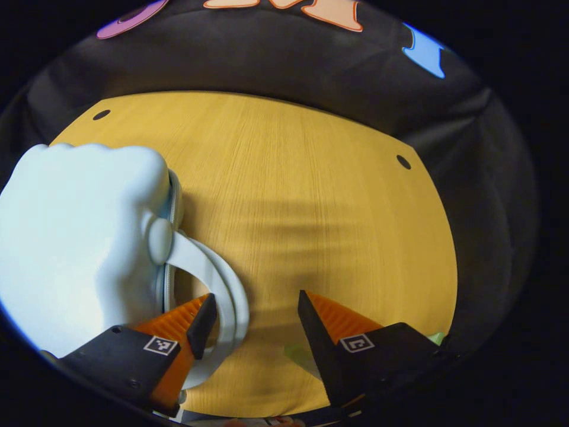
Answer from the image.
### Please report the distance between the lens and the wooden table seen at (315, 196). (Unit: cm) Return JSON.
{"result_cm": 26.9}

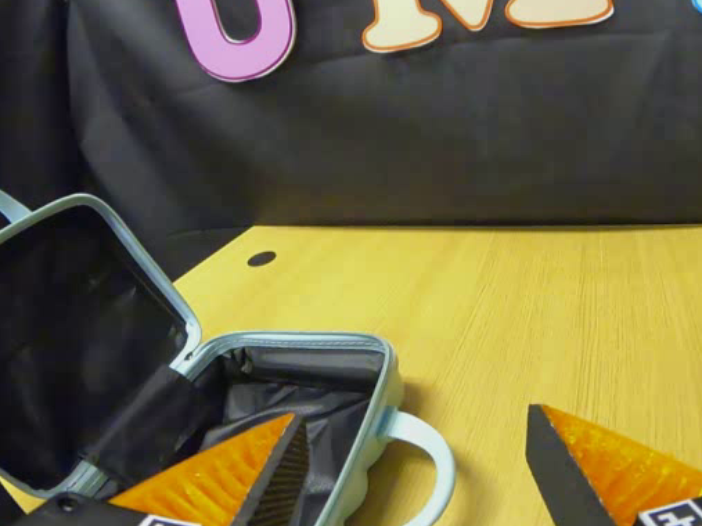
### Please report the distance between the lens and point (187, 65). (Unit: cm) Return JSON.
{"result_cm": 58.5}

